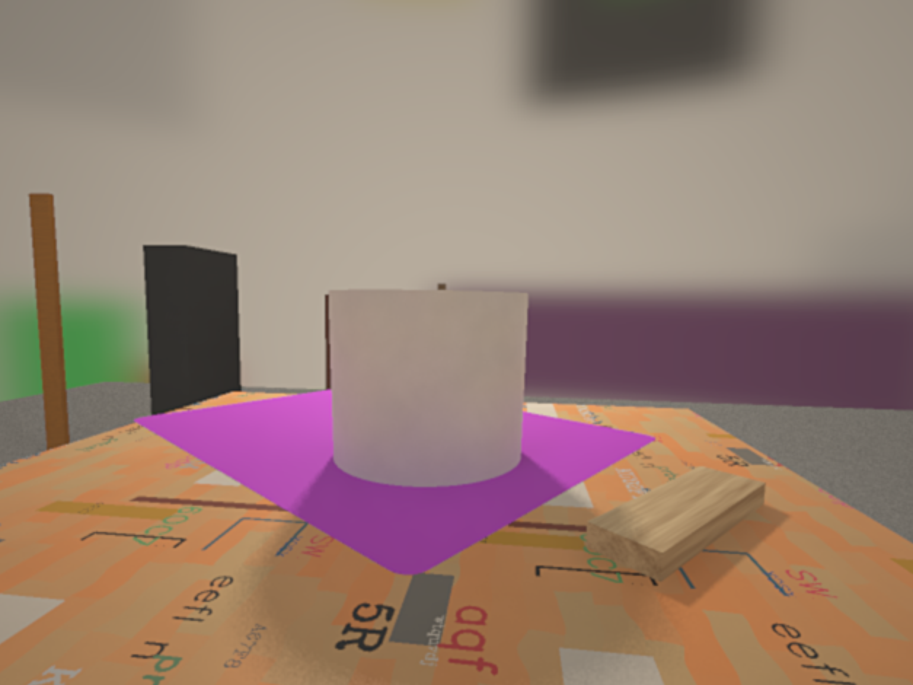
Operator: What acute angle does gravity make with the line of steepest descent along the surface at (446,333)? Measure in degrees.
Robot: 1 degree.
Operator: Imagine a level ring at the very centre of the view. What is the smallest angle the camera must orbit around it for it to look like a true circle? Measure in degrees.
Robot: 85 degrees.
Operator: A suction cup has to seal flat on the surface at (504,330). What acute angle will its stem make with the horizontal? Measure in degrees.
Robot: 1 degree.
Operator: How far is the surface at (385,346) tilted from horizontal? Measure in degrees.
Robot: 89 degrees.
